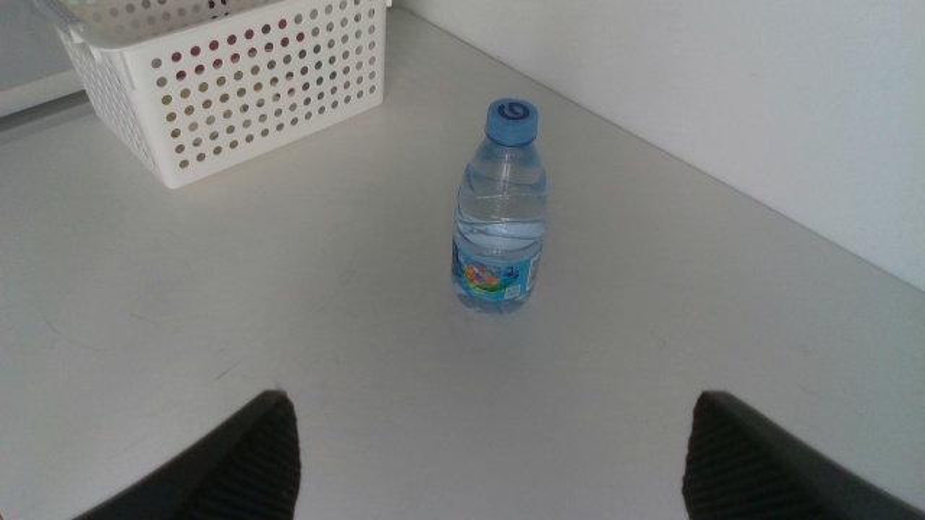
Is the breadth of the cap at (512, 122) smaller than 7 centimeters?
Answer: yes
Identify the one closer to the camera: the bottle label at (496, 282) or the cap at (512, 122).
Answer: the cap
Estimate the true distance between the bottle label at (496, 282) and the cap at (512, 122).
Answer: about 12.2 centimeters
